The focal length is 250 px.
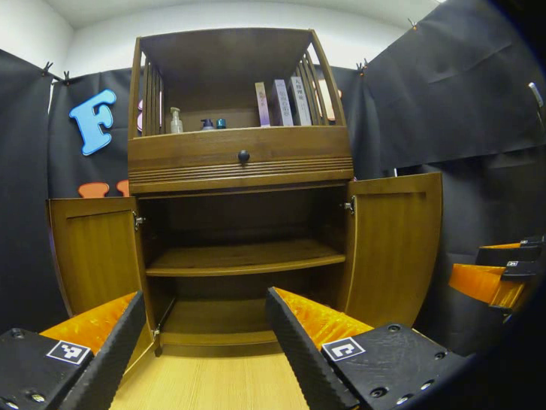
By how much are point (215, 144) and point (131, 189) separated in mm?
228

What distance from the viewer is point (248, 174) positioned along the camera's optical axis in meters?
0.526

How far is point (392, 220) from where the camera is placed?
43.0 centimetres

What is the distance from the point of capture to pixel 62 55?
2.782ft

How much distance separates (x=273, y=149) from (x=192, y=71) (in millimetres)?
519

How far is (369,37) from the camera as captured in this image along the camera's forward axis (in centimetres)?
131.0

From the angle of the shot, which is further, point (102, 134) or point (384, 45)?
point (384, 45)

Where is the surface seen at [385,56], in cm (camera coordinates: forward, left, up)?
(96.2, -68.5, 84.8)

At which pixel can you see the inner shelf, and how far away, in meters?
(245,256), 0.659 meters

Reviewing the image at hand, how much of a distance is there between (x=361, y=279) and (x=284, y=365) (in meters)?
0.350

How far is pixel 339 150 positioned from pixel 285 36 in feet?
1.455

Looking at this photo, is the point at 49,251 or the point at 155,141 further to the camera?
the point at 49,251

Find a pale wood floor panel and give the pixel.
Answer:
(212, 392)

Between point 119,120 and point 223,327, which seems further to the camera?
point 119,120

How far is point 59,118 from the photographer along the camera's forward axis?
0.715 m

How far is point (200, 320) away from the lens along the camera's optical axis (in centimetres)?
71.5

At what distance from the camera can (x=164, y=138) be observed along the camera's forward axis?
488mm

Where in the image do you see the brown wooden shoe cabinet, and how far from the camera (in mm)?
(242,155), 504 mm

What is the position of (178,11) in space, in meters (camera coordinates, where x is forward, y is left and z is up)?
(1.099, 0.554, 1.594)

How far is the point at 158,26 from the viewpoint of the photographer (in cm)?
107.0
